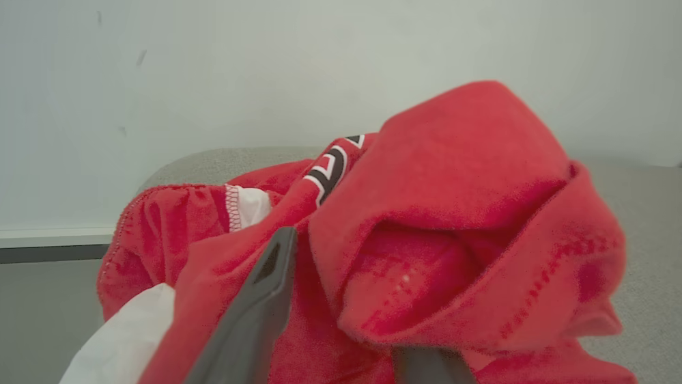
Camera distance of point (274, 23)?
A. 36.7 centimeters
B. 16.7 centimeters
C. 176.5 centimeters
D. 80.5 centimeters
A
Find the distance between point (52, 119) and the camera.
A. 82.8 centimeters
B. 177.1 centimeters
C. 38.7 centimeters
C
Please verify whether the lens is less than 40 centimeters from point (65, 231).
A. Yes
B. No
B
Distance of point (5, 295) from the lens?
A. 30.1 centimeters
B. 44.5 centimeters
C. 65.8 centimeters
B
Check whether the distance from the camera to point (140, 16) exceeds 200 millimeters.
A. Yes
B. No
A
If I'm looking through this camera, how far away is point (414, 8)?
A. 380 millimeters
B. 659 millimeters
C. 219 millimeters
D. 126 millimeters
A
